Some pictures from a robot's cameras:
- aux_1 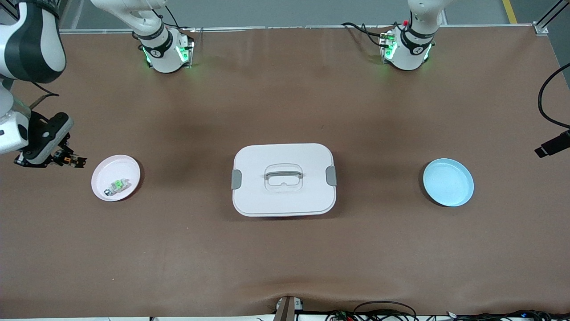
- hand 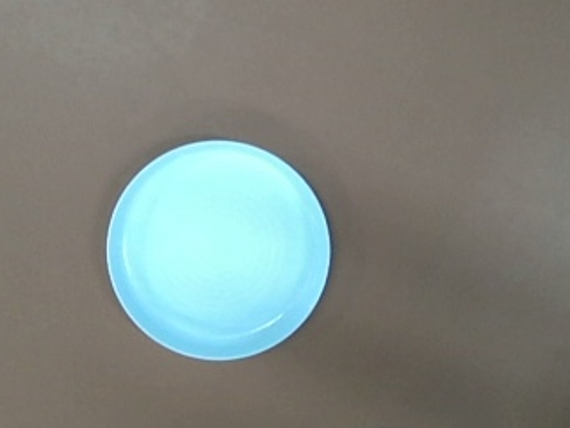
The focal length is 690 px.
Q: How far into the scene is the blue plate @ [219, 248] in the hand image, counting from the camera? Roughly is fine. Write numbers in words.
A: Fifty-nine centimetres.
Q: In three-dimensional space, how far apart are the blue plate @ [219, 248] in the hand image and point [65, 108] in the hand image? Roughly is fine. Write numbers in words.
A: Eighteen centimetres.
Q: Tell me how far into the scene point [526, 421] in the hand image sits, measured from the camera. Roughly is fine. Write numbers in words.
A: Sixty-three centimetres.
